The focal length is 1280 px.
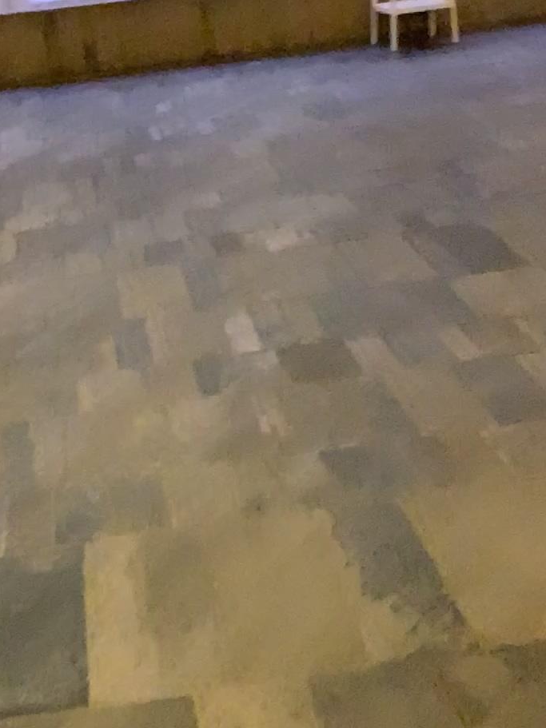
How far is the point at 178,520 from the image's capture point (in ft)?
9.41

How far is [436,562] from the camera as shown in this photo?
103 inches

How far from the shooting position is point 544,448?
3.05 m

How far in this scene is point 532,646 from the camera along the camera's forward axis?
7.63 ft

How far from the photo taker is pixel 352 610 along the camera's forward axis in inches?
97.6

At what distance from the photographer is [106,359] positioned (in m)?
3.92

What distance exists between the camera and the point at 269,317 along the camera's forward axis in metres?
4.13

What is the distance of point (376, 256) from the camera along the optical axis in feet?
15.3

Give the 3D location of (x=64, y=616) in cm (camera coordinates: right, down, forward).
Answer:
(-42, 51, 253)

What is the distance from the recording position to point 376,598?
2514 millimetres
